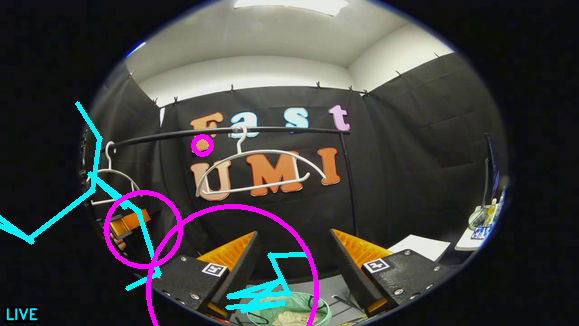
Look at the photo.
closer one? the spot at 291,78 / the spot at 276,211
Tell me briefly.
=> The spot at 276,211, I think.
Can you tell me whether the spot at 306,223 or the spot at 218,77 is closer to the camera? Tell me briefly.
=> It looks like the spot at 306,223 is nearer.
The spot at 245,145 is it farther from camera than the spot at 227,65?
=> no
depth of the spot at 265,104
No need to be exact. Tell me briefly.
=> It's about 110 centimeters away.
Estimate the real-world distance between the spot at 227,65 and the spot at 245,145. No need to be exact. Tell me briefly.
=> Straight line: 183 centimeters.
